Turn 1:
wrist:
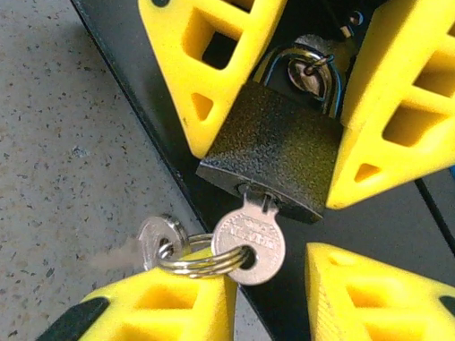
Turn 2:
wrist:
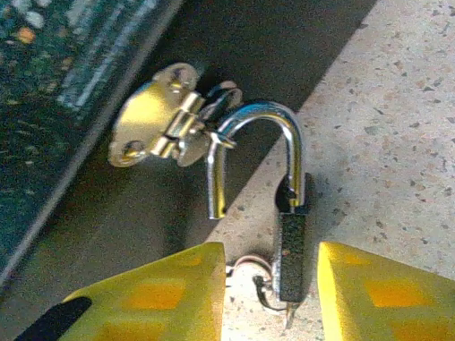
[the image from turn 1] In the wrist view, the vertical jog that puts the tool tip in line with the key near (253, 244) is 0.014 m up.
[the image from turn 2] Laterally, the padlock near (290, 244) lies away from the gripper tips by 0.006 m right.
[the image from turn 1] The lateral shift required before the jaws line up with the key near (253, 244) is 0.004 m left.
